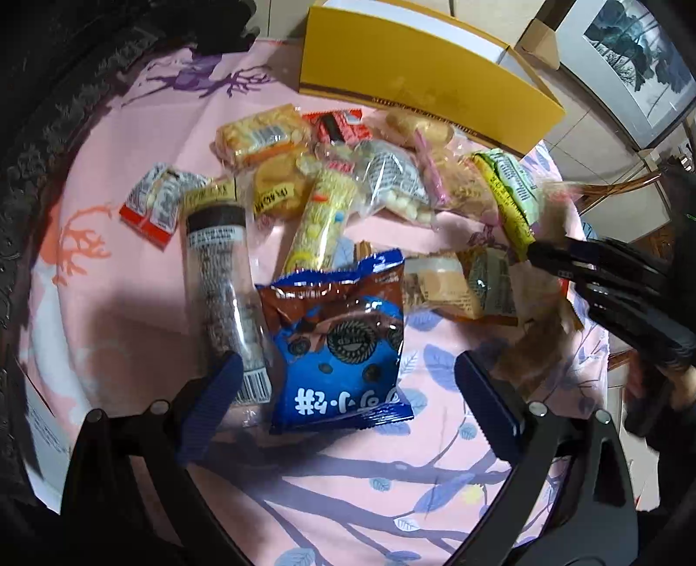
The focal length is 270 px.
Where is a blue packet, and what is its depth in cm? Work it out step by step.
Pixel: (334, 325)
Edges: (278, 347), (402, 336)
Apparent size = sqrt((402 - 278)^2 + (347 - 336)^2) = 124 px
Real size: about 7.0 cm
Distance = focal length * real size / apparent size = 270 * 7.0 / 124 = 15.2 cm
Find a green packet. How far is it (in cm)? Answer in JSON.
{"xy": [513, 175], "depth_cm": 24.6}
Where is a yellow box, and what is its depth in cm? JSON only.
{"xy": [380, 54], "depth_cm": 20.3}
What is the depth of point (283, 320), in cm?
14.4
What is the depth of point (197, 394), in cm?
7.1
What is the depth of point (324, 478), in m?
0.15
